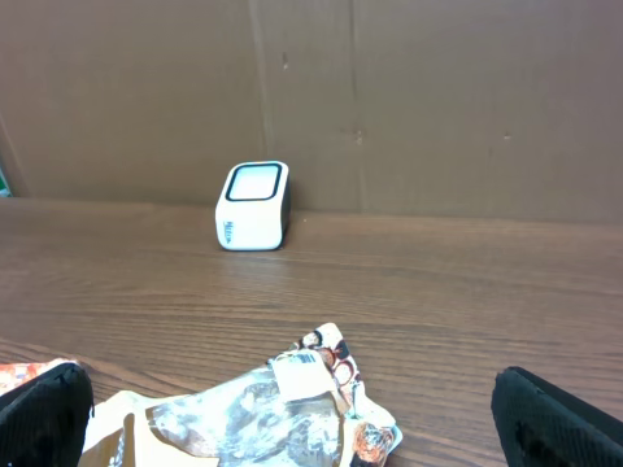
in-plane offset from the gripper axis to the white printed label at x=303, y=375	5 mm right / 153 mm down
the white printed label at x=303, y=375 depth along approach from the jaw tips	166 mm
